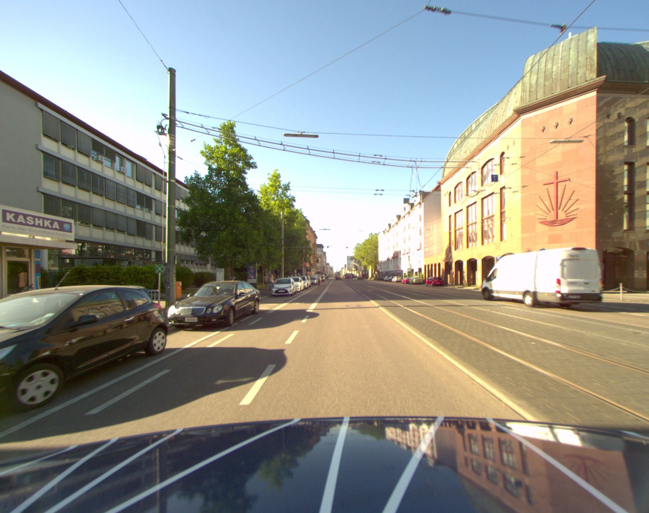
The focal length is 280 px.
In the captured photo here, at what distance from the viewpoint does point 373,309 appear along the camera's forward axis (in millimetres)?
12756

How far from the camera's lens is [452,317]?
9.48m

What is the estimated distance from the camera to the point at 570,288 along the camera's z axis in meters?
10.1

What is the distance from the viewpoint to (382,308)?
12300 millimetres

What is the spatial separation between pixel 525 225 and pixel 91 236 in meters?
40.1

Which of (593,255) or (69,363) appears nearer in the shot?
(69,363)

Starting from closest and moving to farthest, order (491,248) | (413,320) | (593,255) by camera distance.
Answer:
1. (413,320)
2. (593,255)
3. (491,248)

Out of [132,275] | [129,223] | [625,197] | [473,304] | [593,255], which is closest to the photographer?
[593,255]

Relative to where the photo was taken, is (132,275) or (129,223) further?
(129,223)

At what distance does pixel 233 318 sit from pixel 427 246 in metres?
48.8

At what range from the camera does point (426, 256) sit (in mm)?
52208

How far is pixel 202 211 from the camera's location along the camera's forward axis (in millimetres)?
22729

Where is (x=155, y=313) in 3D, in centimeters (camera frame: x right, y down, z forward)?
(-356, 124, 620)

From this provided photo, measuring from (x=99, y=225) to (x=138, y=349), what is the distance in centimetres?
3070

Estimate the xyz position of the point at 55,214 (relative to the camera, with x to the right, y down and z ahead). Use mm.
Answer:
(-22138, -3365, 25551)

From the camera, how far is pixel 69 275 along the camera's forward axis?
1856 centimetres

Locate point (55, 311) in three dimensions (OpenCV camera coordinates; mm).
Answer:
(-3947, 840, 4442)

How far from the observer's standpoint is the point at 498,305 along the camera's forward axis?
1309cm

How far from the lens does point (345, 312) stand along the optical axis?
12.0 m

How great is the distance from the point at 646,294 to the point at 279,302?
26.8 m

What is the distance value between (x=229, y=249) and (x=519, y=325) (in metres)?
20.4

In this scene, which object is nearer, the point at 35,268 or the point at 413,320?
the point at 413,320

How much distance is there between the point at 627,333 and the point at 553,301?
184 inches
